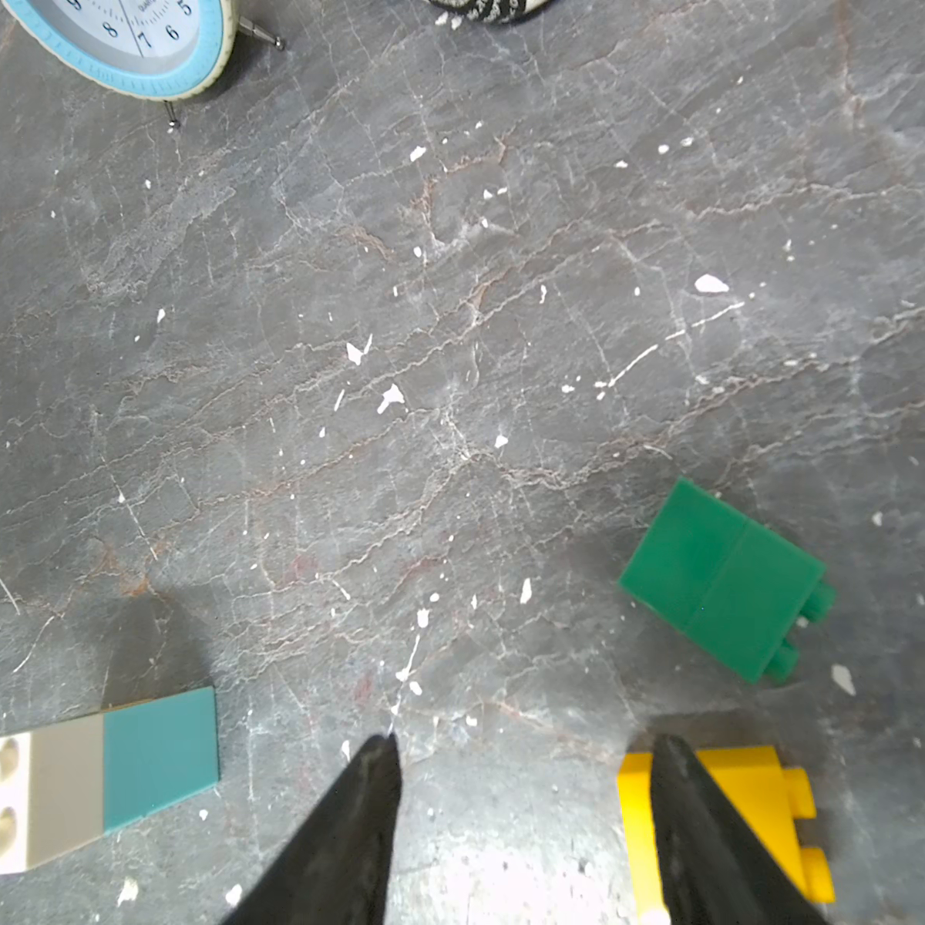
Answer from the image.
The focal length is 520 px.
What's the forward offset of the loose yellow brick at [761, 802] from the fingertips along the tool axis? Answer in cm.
1.1
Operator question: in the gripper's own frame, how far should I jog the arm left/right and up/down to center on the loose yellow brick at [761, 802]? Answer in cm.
5.2 to the right, then 2.9 down
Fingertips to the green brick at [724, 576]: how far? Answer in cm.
6.2
